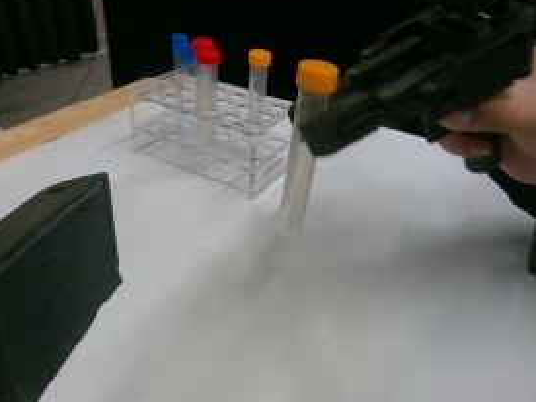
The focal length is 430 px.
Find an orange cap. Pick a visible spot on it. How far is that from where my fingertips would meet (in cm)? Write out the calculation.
Where the fingertips would meet: pixel (318, 202), depth ≈ 11.4 cm
Orange cap: pixel (318, 73), depth ≈ 21.9 cm
Ahead = object depth − fingertip depth = 21.9 − 11.4 = 10.5 cm
Right of the fingertips ≈ 0.9 cm
Down from the fingertips ≈ -6.0 cm
Distance = √(ahead² + right² + down²) = √(10.5² + 0.9² + (-6.0)²) = 12.1 cm
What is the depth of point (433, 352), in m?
0.280
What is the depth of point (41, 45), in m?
2.283
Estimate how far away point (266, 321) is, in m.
0.290
